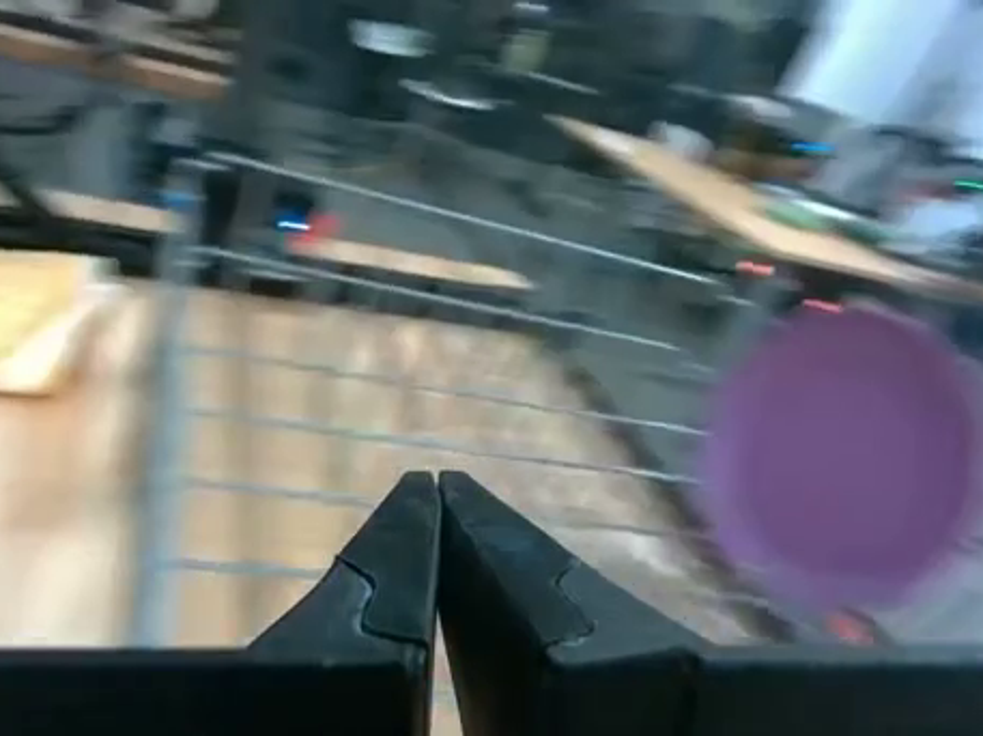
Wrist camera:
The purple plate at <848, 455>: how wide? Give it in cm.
Around 18.4 cm across.
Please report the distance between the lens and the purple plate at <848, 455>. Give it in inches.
Maybe 17.2 in.
